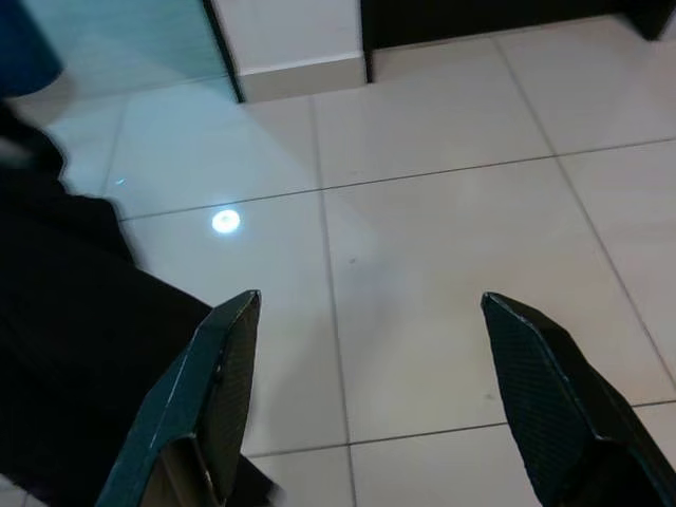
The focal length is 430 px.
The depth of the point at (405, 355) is 80.1 centimeters.
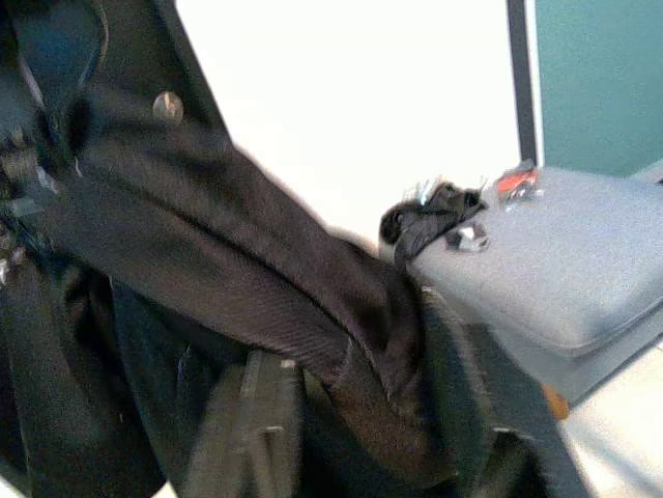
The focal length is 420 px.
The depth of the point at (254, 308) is 8.7 centimeters.
